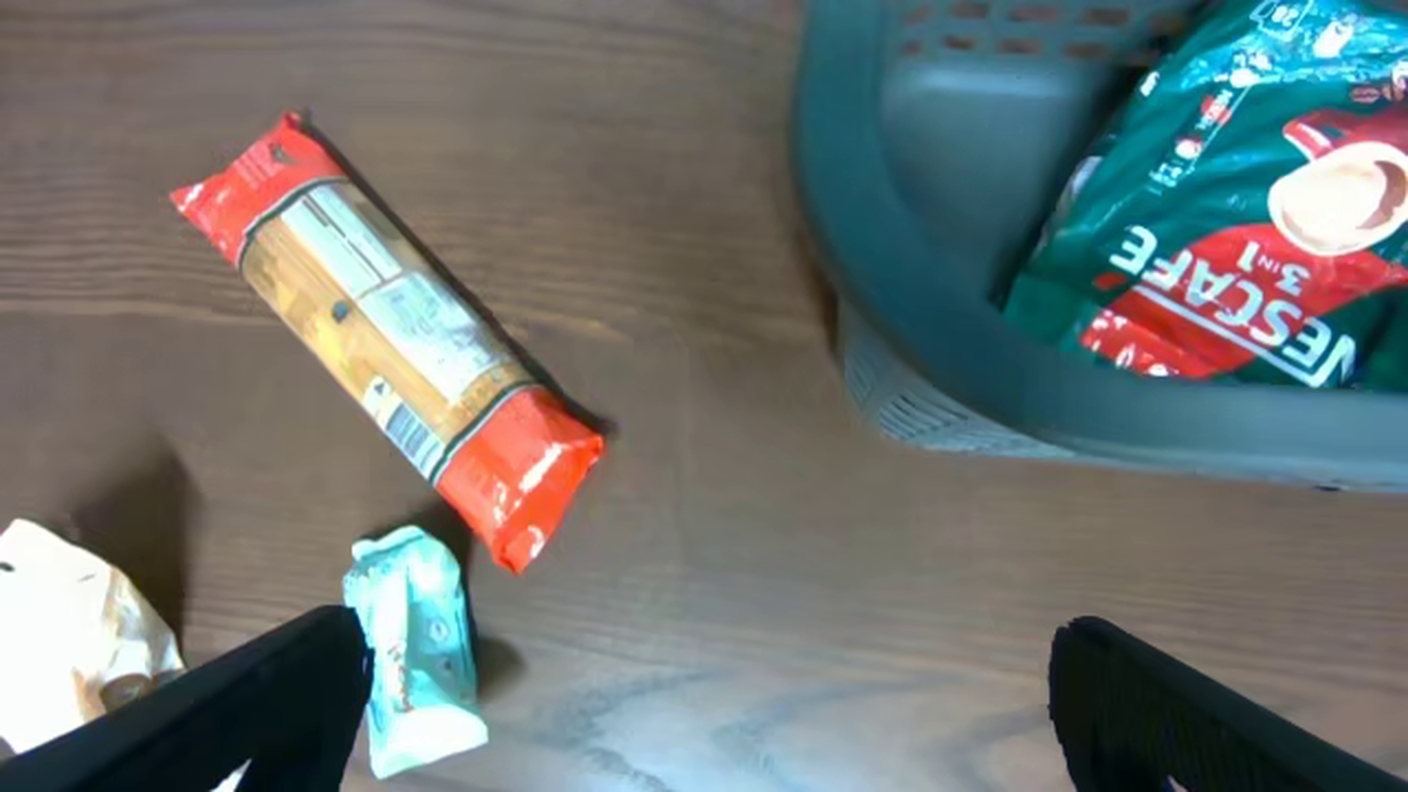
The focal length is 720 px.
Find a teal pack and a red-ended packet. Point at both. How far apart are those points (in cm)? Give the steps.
Teal pack: pixel (1215, 271), depth ≈ 32.6 cm
Red-ended packet: pixel (476, 421), depth ≈ 37.6 cm
Gap in the image plane ≈ 36.2 cm
Depth gap = 37.6 - 32.6 = 5.0 cm
Distance = √(gap in the image plane² + depth gap²) = √(36.2² + 5.0²) = 36.5 cm
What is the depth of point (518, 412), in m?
0.376
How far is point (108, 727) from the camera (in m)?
0.063
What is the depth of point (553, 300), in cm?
43.1
